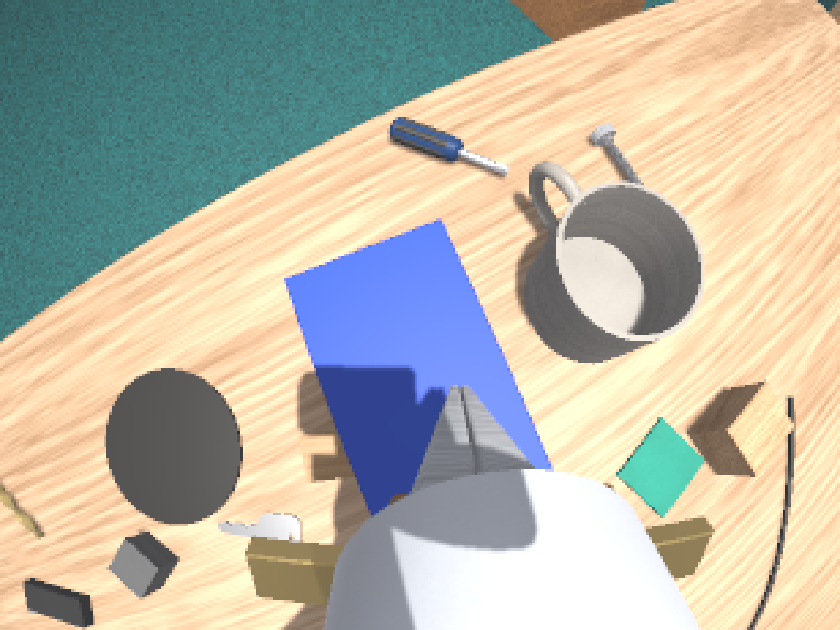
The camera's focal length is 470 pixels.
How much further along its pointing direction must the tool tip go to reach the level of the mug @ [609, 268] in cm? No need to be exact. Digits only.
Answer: 14
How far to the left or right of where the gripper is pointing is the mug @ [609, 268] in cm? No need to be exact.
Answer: right by 11
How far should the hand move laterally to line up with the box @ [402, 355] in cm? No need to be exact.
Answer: left by 2
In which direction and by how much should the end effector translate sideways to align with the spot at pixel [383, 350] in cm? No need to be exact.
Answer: left by 3
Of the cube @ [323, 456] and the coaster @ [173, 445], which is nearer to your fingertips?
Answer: cube
